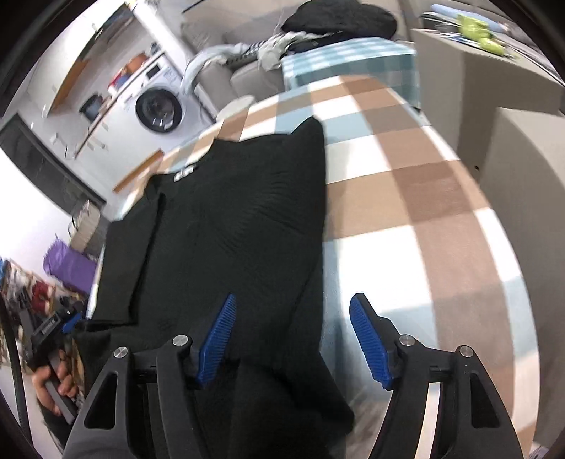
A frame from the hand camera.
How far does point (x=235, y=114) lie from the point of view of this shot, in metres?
0.444 m
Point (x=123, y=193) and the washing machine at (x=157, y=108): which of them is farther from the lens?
point (x=123, y=193)
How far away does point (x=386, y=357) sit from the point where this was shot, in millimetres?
61 mm
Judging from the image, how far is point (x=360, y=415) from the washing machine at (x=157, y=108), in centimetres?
243.7 cm
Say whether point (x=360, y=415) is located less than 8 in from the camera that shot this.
yes
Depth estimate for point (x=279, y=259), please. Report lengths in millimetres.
172 mm
